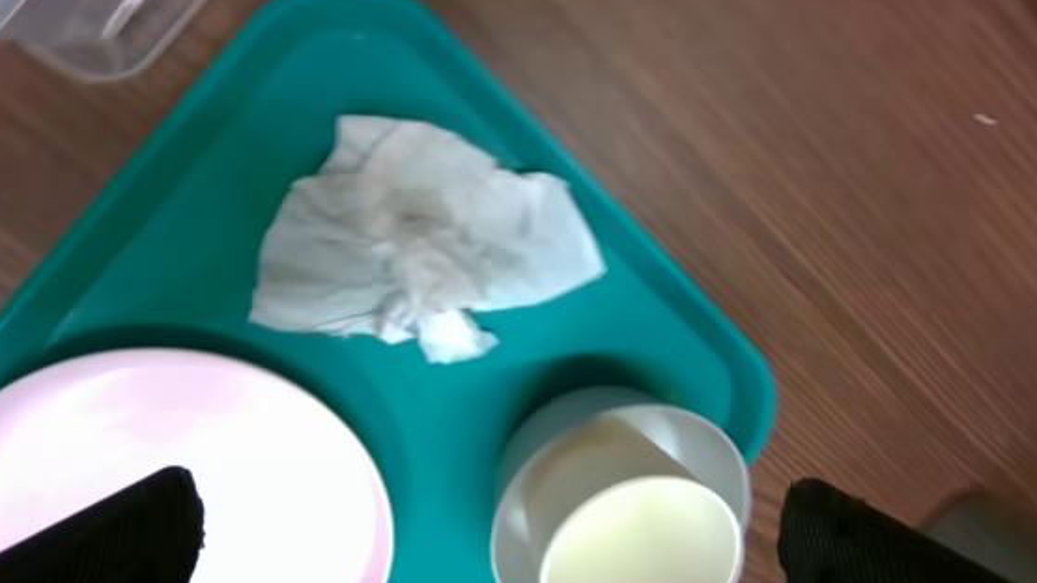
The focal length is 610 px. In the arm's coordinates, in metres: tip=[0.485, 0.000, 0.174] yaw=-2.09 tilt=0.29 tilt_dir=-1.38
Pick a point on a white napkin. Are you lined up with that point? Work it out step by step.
White napkin: pixel (419, 238)
Where the gripper would land: (402, 265)
Error right in the picture ~ 0.007 m
Error up in the picture ~ 0.011 m
Picture right, in the arm's axes = (cos(yaw), sin(yaw)) = (cos(-2.09), sin(-2.09)) = (-0.496, -0.868)
Picture up, in the arm's axes = (-sin(yaw), cos(yaw)) = (0.868, -0.496)
Move = error right * picture right + error up * picture up = 0.007 * (-0.496, -0.868) + 0.011 * (0.868, -0.496) = (0.006, -0.012) m
Target = tip + move = (0.485, 0.000) + (0.006, -0.012) = (0.491, -0.012) m
Length of the move = sqrt(0.006**2 + (-0.012)**2) = 0.013 m
Lined up (within 0.02 m)? 0.013 < 0.02, so yes
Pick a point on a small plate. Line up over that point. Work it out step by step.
Small plate: pixel (114, 415)
Where the gripper would land: (402, 265)
Error right in the picture ~ -0.119 m
Error up in the picture ~ -0.060 m
Picture right, in the arm's axes = (cos(yaw), sin(yaw)) = (cos(-2.09), sin(-2.09)) = (-0.496, -0.868)
Picture up, in the arm's axes = (-sin(yaw), cos(yaw)) = (0.868, -0.496)
Move = error right * picture right + error up * picture up = -0.119 * (-0.496, -0.868) + (-0.060) * (0.868, -0.496) = (0.007, 0.133) m
Target = tip + move = (0.485, 0.000) + (0.007, 0.133) = (0.492, 0.133) m
Length of the move = sqrt(0.007**2 + 0.133**2) = 0.133 m
Already lined up (within 0.02 m)? 0.133 >= 0.02, so no
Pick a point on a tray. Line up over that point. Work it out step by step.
Tray: pixel (339, 51)
Where the gripper would land: (402, 265)
Error right in the picture ~ -0.021 m
Error up in the picture ~ 0.083 m
Picture right, in the arm's axes = (cos(yaw), sin(yaw)) = (cos(-2.09), sin(-2.09)) = (-0.496, -0.868)
Picture up, in the arm's axes = (-sin(yaw), cos(yaw)) = (0.868, -0.496)
Move = error right * picture right + error up * picture up = -0.021 * (-0.496, -0.868) + 0.083 * (0.868, -0.496) = (0.082, -0.023) m
Target = tip + move = (0.485, 0.000) + (0.082, -0.023) = (0.567, -0.023) m
Length of the move = sqrt(0.082**2 + (-0.023)**2) = 0.085 m
Already lined up (within 0.02 m)? 0.085 >= 0.02, so no
